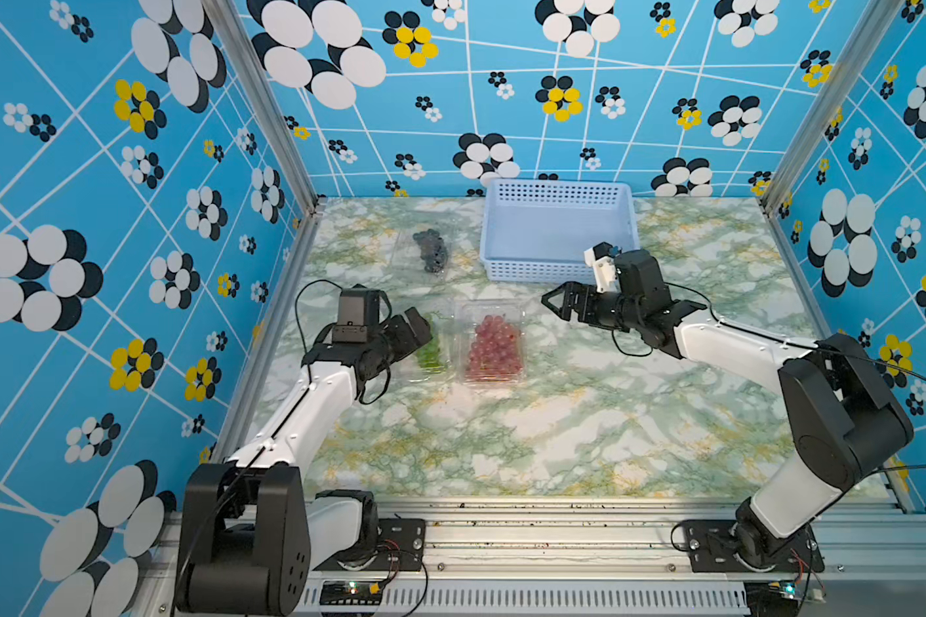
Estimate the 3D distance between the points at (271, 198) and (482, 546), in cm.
84.1
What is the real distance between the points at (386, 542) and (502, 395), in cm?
29.7
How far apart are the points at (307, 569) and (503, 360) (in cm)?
51.3
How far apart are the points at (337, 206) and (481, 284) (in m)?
0.446
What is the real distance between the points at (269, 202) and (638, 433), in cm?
91.9
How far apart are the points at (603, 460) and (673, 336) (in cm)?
30.9
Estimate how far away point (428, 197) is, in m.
1.240
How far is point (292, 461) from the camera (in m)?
0.451
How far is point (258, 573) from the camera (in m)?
0.410
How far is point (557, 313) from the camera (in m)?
0.825
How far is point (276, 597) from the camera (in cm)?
40.3
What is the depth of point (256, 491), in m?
0.444
